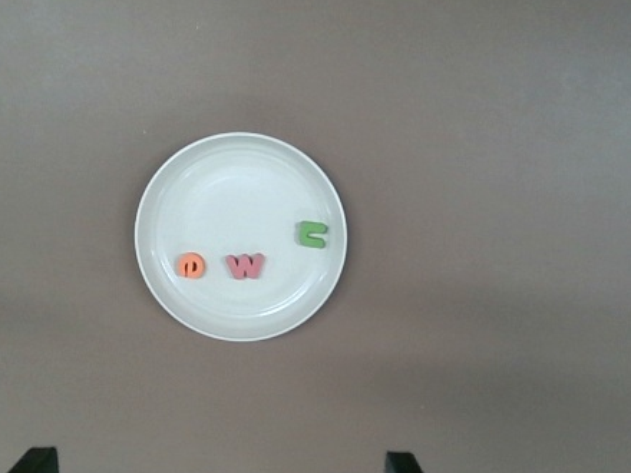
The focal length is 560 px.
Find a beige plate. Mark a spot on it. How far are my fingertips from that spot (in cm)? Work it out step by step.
Where the fingertips would meet: at (226, 463), depth: about 16.4 cm
Beige plate: at (231, 189), depth: about 52.7 cm
Ahead = object depth - fingertip depth = 52.7 - 16.4 = 36.3 cm
Right of the fingertips: about -1.9 cm
Down from the fingertips: about -12.8 cm
Total distance = sqrt(ahead^2 + right^2 + down^2) = sqrt(36.3^2 + (-1.9)^2 + (-12.8)^2) = 38.5 cm
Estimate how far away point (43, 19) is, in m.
0.509
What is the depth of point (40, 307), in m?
0.568
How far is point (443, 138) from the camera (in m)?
0.514
